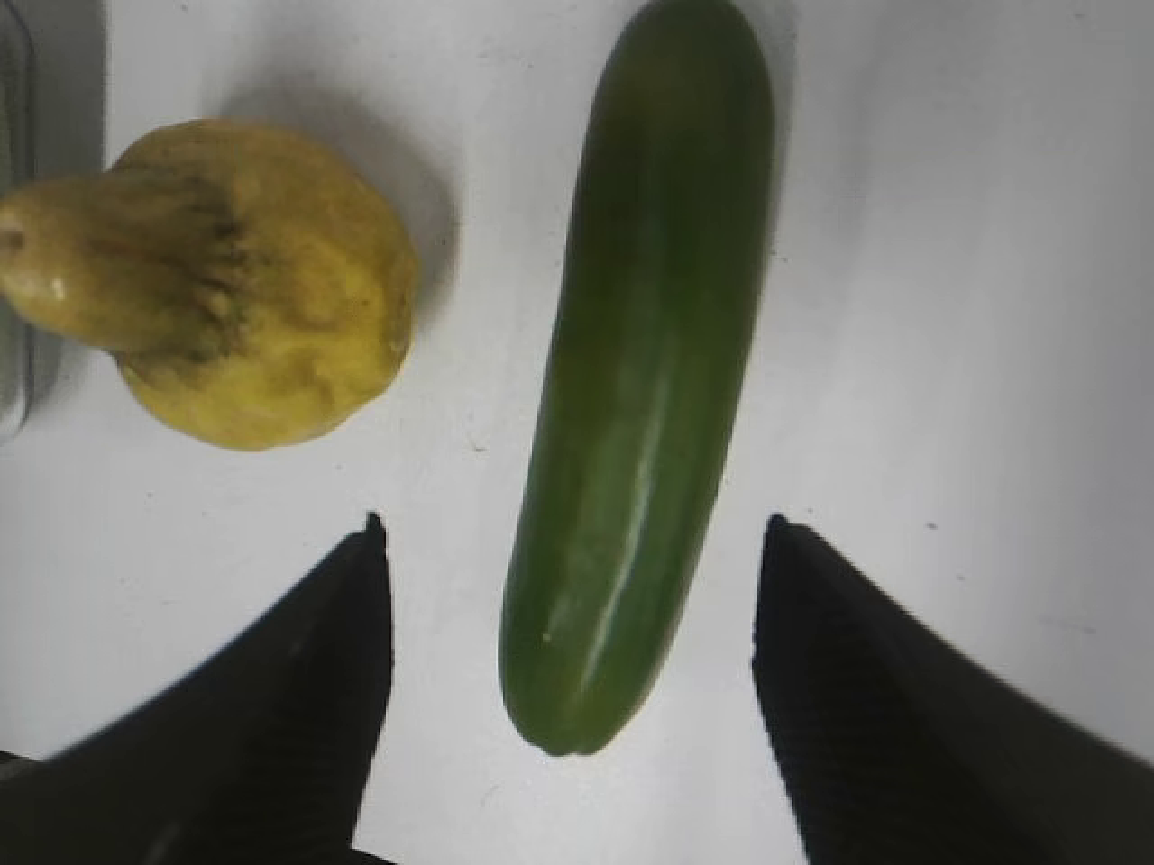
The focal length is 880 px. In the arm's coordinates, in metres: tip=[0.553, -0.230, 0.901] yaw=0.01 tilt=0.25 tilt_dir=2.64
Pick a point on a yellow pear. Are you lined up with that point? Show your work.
Yellow pear: at (229, 260)
Going straight down, the gripper lands at: (633, 435)
Error right in the image ≈ -0.075 m
Error up in the image ≈ 0.036 m
Image right, in the arm's axes = (cos(yaw), sin(yaw)) = (cos(0.01), sin(0.01)) = (1.000, 0.010)
Image up, in the arm's axes = (-sin(yaw), cos(yaw)) = (-0.010, 1.000)
Move = error right · image right + error up · image up = -0.075 · (1.000, 0.010) + 0.036 · (-0.010, 1.000) = (-0.075, 0.035) m
New position = tip + move = (0.553, -0.230) + (-0.075, 0.035) = (0.478, -0.195) m
Distance to move = √((-0.075)² + 0.035²) = 0.083 m
Lined up (within 0.02 m)? 0.083 ≥ 0.02, so no
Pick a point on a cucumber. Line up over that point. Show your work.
Cucumber: at (671, 199)
Going straight down, the gripper lands at: (633, 435)
Error right in the image ≈ 0.005 m
Error up in the image ≈ 0.047 m
Image right, in the arm's axes = (cos(yaw), sin(yaw)) = (cos(0.01), sin(0.01)) = (1.000, 0.010)
Image up, in the arm's axes = (-sin(yaw), cos(yaw)) = (-0.010, 1.000)
Move = error right · image right + error up · image up = 0.005 · (1.000, 0.010) + 0.047 · (-0.010, 1.000) = (0.005, 0.047) m
New position = tip + move = (0.553, -0.230) + (0.005, 0.047) = (0.558, -0.183) m
Distance to move = √(0.005² + 0.047²) = 0.047 m
Lined up before moving (within 0.02 m)? 0.047 ≥ 0.02, so no
